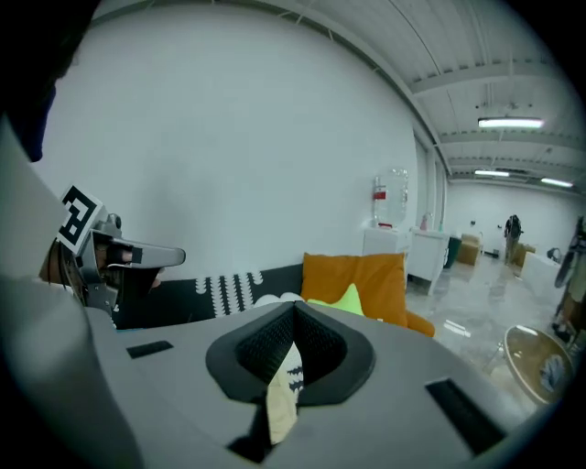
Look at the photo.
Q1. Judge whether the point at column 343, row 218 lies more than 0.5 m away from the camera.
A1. yes

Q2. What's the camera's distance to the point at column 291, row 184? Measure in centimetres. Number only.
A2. 70.5

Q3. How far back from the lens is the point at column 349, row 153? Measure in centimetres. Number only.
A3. 86.7

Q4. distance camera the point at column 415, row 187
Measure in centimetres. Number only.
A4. 152.7

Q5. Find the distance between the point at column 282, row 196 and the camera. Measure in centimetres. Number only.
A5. 69.2

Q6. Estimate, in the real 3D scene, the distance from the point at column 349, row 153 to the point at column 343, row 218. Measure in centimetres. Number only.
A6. 47.2

